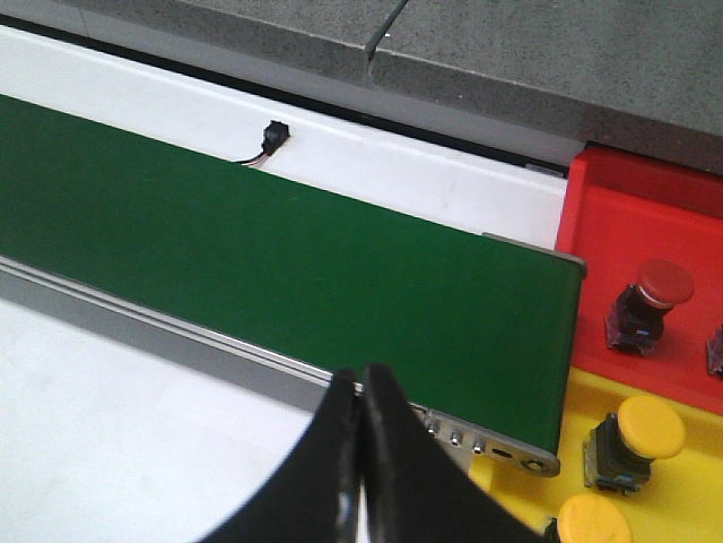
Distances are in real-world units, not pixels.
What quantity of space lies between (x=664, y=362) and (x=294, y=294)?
0.291 m

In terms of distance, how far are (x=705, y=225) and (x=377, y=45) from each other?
354 millimetres

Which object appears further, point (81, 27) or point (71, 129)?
point (81, 27)

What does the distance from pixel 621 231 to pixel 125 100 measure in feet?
1.755

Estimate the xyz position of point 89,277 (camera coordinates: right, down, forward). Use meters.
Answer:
(-0.185, 0.013, 0.387)

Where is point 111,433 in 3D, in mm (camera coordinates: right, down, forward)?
(-170, 121, 387)

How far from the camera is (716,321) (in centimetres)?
46.0

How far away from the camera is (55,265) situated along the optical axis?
393 mm

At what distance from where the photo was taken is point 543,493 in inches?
14.55

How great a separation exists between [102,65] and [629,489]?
677 millimetres

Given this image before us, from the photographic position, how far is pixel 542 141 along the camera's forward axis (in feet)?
1.805

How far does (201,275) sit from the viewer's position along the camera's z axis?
391 mm

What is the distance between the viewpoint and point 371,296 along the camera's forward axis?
384 millimetres

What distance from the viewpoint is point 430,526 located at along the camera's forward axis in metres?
0.063

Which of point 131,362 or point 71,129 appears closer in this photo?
point 131,362

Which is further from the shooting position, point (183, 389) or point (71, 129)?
point (71, 129)

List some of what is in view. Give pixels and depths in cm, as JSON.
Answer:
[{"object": "red tray", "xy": [643, 205], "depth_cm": 54.3}, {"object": "red button", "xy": [645, 300], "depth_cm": 39.3}, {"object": "yellow tray", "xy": [589, 389], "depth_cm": 39.2}, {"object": "green belt", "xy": [282, 272], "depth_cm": 39.5}]

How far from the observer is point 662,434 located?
32.0cm
